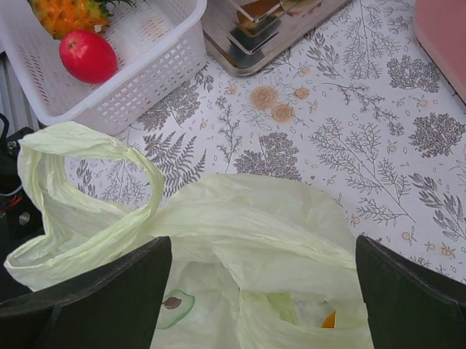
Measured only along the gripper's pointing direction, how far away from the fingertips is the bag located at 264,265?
1.4 cm forward.

